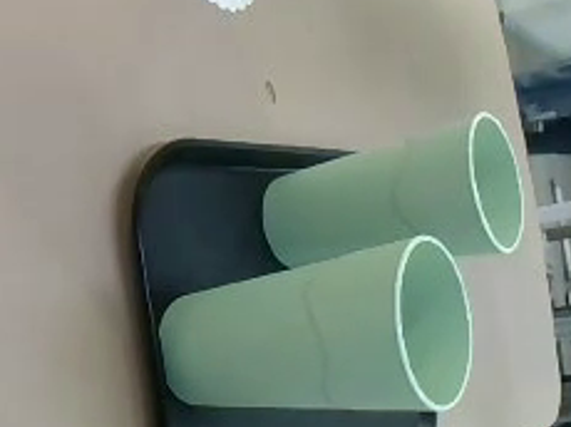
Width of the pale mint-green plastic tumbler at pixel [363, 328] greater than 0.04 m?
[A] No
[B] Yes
B
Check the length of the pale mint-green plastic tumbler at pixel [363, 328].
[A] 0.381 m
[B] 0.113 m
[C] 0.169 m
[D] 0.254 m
C
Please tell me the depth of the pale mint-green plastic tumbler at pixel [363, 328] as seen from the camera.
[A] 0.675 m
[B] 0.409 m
B
